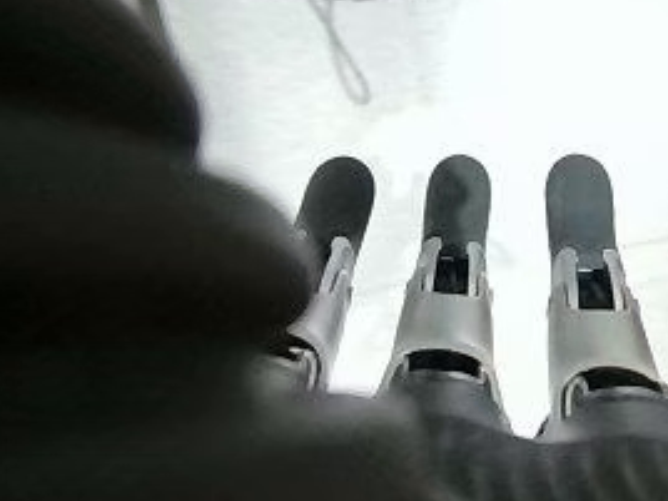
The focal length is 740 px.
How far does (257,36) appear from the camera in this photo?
545 millimetres

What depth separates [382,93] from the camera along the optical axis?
544 mm

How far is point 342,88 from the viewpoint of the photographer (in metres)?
0.548

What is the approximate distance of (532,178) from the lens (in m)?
0.547

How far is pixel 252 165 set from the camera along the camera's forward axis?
0.578 m

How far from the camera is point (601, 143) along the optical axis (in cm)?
52.8

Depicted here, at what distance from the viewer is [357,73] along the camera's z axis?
1.779ft
